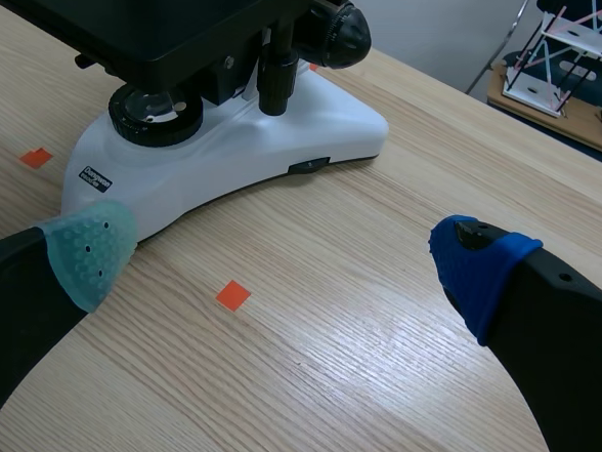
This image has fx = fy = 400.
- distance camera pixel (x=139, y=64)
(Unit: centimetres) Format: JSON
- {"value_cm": 16.6}
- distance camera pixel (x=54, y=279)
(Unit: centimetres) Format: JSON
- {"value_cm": 9.1}
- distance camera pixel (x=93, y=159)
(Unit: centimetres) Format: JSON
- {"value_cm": 28.7}
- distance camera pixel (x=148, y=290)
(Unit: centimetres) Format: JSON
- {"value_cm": 30.4}
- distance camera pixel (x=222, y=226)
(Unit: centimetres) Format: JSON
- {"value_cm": 34.4}
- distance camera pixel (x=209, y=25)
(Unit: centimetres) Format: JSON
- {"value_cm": 18.4}
